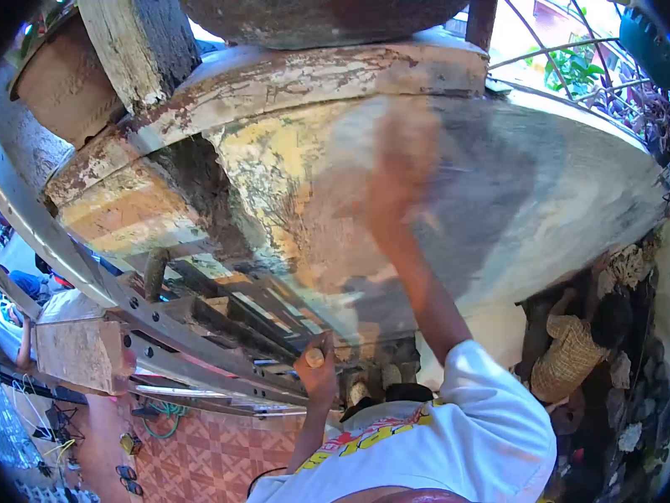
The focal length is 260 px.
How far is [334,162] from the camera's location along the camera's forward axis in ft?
1.014

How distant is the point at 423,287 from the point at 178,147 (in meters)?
0.406

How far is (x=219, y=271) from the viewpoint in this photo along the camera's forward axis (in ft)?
1.750

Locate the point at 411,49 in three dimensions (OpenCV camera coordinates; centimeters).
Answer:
(7.1, -19.5, 18.2)

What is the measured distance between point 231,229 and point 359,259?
0.281m

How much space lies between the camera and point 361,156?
0.289 m

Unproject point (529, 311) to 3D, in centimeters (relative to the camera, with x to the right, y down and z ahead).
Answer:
(135.7, 40.5, 138.4)

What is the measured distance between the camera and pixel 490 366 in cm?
27.6

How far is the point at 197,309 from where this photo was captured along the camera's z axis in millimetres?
355

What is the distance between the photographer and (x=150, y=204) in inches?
12.36

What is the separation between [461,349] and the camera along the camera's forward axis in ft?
1.116

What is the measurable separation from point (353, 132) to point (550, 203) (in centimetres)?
53.2

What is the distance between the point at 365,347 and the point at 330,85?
1.668m

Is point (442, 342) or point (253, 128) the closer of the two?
point (253, 128)

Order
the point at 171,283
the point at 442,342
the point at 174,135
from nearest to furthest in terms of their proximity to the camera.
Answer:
the point at 174,135 → the point at 442,342 → the point at 171,283

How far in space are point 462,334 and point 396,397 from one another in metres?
1.042

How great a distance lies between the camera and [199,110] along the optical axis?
0.212 meters

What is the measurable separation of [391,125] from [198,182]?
29.7 centimetres

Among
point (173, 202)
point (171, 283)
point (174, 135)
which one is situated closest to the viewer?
point (174, 135)

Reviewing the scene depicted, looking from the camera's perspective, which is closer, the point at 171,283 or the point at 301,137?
the point at 301,137

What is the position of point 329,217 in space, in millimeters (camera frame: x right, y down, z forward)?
(-10, -56, 422)

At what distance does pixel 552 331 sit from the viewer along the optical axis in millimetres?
1045

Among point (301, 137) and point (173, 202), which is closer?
point (301, 137)
